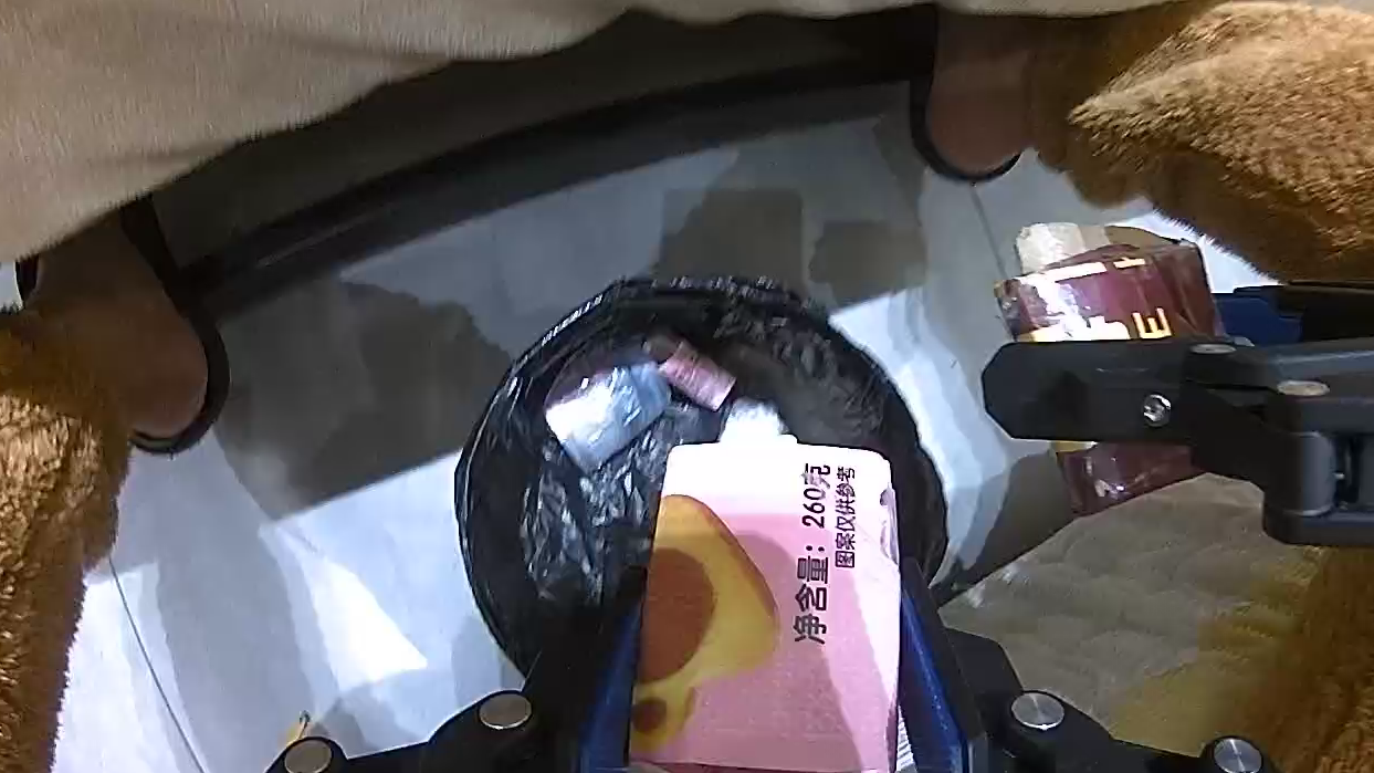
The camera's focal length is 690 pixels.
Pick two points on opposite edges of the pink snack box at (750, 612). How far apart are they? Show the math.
Physical size ~ 3.9 cm
Edge pixels: (644, 609), (897, 617)
Size in the image = sqrt((897 - 644)**2 + (617 - 609)**2) = 253 px
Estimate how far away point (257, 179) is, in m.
0.308
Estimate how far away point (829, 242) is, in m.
0.509
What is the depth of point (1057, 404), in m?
0.115
